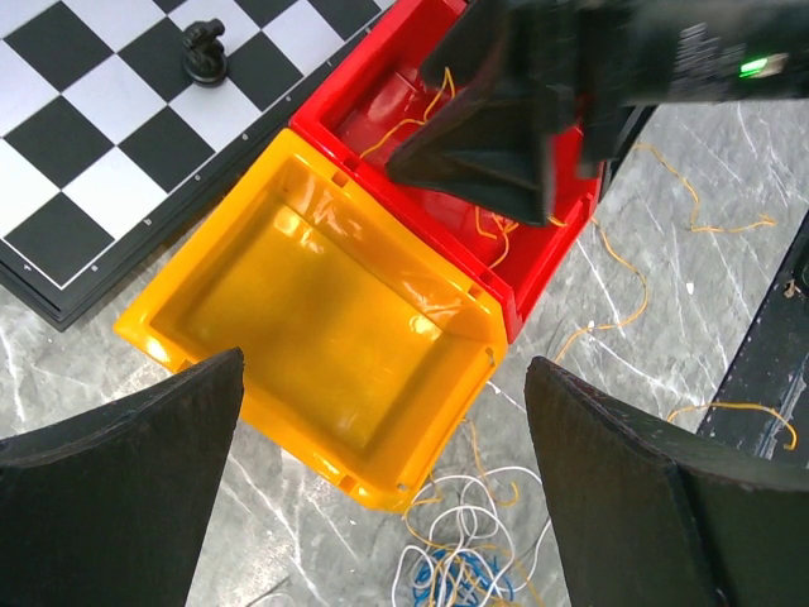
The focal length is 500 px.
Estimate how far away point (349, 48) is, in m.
0.304
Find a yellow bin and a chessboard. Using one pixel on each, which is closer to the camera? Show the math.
Yellow bin: pixel (372, 342), depth ≈ 31.7 cm
Chessboard: pixel (119, 148), depth ≈ 25.9 cm
Compare the depths: 25.9 < 31.7
Closer: chessboard
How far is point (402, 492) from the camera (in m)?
0.268
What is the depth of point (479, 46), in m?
0.238
